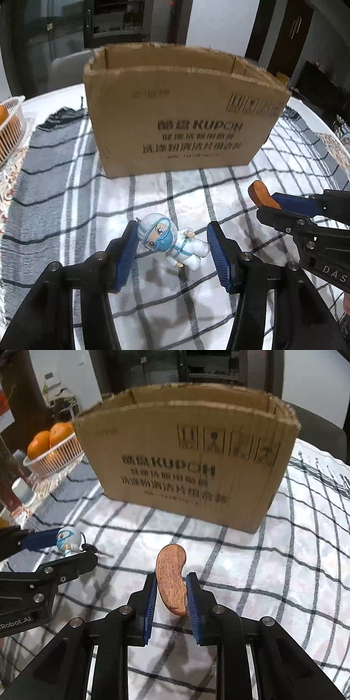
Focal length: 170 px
Prompt: closest to cam between the open cardboard box at x=189, y=466 and pixel x=201, y=638?
Response: pixel x=201, y=638

Prompt: How much depth separates pixel x=194, y=427 from pixel x=64, y=448? Give it in cm.
Response: 22.6

Prompt: How far does the open cardboard box at x=189, y=466 sit from pixel x=194, y=427? Give it in cm.
Response: 4.2

Prompt: For this image, determine the depth of pixel x=217, y=412. Give it in cm.
Response: 9.5

Prompt: camera to pixel x=278, y=530 distance pls
Give it in cm.
Response: 19.6

Prompt: Please report the distance between the lens and pixel x=57, y=433. Give it in cm.
Response: 30.2

